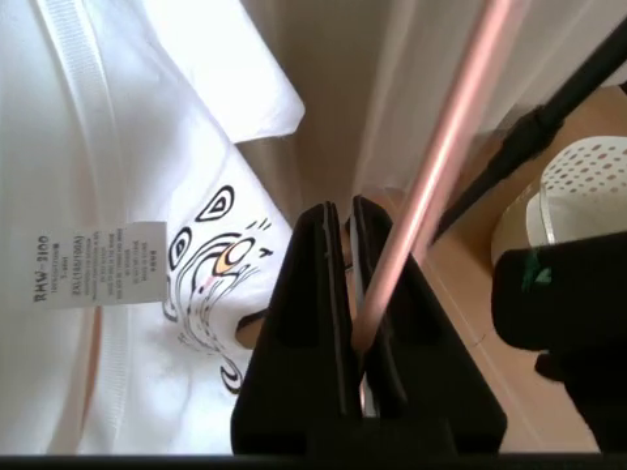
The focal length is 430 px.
1. Estimate how far the surface at [353, 48] lies from the surface at [165, 182] in the physical scene. I need it in centimeters. No need to be exact.
approximately 36 cm
2. Give me the depth of the surface at [410, 45]. I need it in centimeters. No need to be exact.
approximately 66 cm
3. Depth reading at the surface at [165, 182]? I need it in centimeters. No need to be exact.
approximately 23 cm
4. Which is nearer to the camera, would you say: the surface at [517, 75] or the surface at [67, 370]?
the surface at [67, 370]
5. Distance, the surface at [391, 170] to the surface at [67, 370]? I need it in centimeters. No need to be exact.
approximately 102 cm
6. Tell me if the surface at [353, 48] is farther away than the surface at [391, 170]. Reply YES or NO.
NO
7. What is the distance between the camera and the surface at [503, 197]? I need it in centimeters. No need to be exact.
approximately 124 cm
